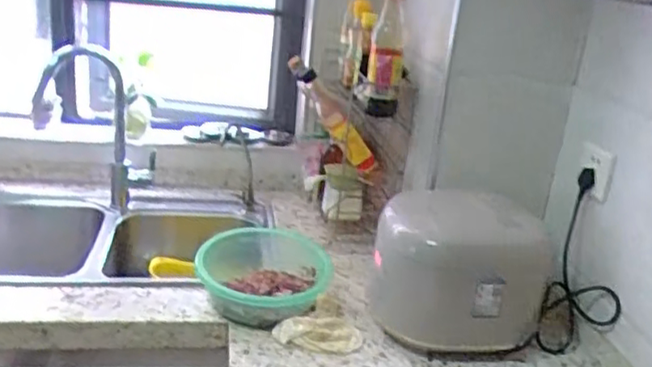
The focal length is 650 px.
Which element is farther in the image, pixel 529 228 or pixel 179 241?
pixel 179 241

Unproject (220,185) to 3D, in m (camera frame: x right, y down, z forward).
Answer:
(-0.249, 0.005, 1.525)

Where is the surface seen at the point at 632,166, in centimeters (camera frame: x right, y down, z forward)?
(51.2, -2.9, 107.6)

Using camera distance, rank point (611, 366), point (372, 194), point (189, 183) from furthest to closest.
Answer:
1. point (189, 183)
2. point (372, 194)
3. point (611, 366)

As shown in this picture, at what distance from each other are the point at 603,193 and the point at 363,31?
512 mm

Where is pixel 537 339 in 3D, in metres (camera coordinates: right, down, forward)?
(0.346, 0.256, 1.057)

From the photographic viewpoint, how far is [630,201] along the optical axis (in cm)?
106.2

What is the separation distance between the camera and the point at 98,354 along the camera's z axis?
3.347ft

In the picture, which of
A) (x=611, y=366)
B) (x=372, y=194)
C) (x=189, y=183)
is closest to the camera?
(x=611, y=366)

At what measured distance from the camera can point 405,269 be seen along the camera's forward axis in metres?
1.009

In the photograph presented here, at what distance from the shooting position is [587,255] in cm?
109.9

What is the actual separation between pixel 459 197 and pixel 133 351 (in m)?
0.591

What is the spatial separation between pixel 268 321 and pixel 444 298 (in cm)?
27.7

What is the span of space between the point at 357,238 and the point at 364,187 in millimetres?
109

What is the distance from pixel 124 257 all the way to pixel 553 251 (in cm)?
91.6

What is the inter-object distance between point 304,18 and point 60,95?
1.980 feet

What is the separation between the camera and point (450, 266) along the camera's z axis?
0.962 m

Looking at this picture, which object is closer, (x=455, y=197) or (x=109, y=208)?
(x=455, y=197)

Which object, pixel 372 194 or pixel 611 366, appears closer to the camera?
pixel 611 366

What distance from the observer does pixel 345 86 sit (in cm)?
137.9

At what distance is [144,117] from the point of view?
148.9 centimetres

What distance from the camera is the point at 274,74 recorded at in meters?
1.785

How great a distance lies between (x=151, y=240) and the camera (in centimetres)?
141.6
